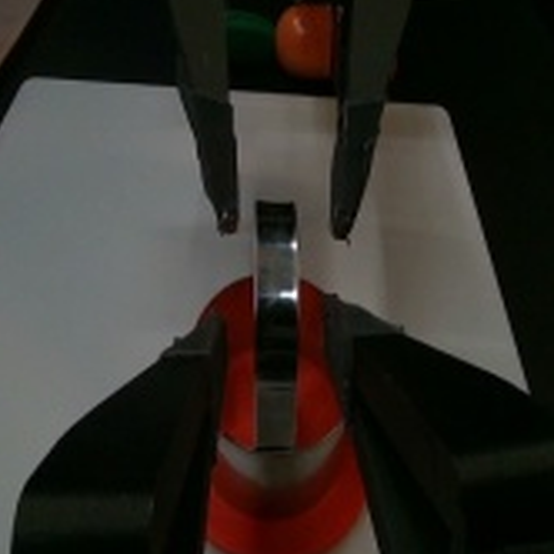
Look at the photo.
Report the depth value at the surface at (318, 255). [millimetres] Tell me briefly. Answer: 253mm or so.
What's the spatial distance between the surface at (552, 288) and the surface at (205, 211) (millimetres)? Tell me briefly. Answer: ~170mm
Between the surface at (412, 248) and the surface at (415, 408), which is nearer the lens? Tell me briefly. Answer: The surface at (415, 408) is closest.
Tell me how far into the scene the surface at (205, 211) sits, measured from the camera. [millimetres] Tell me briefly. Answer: 266mm.
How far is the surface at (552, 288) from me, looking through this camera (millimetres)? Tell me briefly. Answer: It's about 248mm away.
